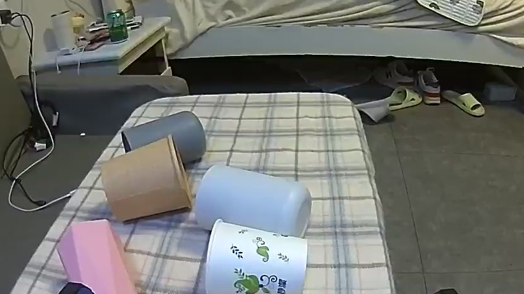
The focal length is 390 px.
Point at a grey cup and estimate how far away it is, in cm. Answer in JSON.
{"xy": [183, 128], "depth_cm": 50.9}
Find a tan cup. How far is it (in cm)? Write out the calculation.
Position in the image: (143, 182)
Opposite edges: (134, 150), (155, 214)
Apparent size = √((155 - 134)² + (214 - 150)²) = 67 px
Real size ≈ 7.6 cm
Distance from the camera = focal length · real size / apparent size = 390 · 7.6 / 67 = 44.2 cm
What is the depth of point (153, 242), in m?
0.42
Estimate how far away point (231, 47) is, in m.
1.67
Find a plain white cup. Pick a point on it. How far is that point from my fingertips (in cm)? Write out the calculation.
Where the fingertips would meet: at (265, 283), depth ≈ 12.9 cm
Plain white cup: at (239, 196), depth ≈ 37.8 cm
Forward = object depth - fingertip depth = 37.8 - 12.9 = 24.9 cm
Right of the fingertips ≈ -2.3 cm
Down from the fingertips ≈ -1.6 cm
Straight-line distance = √(forward² + right² + down²) = √(24.9² + (-2.3)² + (-1.6)²) = 25.1 cm
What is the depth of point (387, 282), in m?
0.35
